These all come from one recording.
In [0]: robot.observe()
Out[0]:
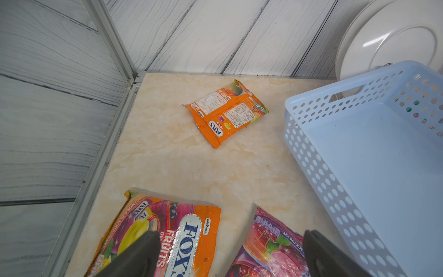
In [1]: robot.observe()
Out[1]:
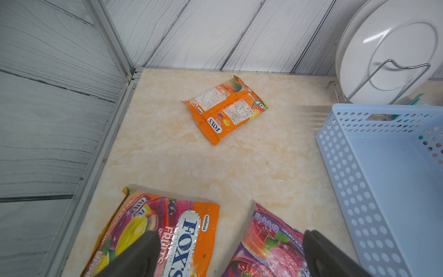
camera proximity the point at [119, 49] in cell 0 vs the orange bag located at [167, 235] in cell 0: the orange bag located at [167, 235] in cell 0
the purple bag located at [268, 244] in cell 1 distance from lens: 230 mm
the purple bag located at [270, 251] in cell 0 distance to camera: 227 mm
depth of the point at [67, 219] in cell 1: 265 mm
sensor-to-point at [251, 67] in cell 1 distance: 466 mm
